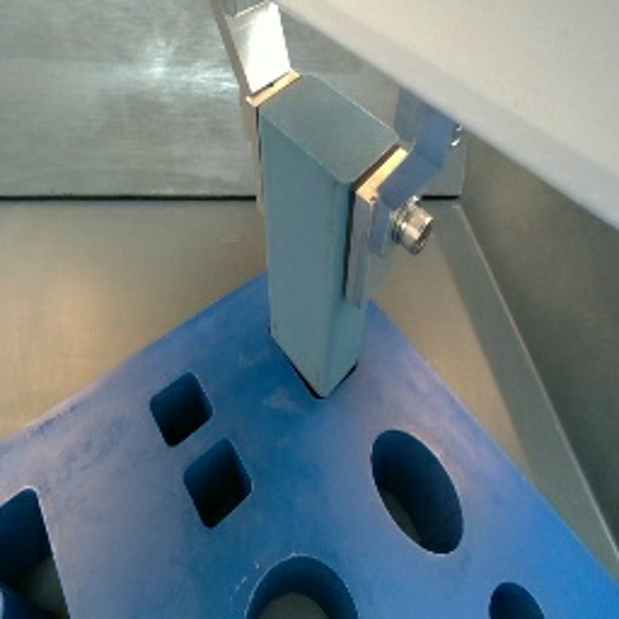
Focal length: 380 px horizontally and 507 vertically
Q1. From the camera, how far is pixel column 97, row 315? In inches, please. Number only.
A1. 10.1

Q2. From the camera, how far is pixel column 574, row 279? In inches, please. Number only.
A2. 10.0

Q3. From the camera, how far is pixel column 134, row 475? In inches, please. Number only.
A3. 6.2

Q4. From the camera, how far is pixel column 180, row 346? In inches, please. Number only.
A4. 7.5

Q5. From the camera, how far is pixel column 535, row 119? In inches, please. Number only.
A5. 2.5

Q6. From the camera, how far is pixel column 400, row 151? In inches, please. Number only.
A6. 4.7

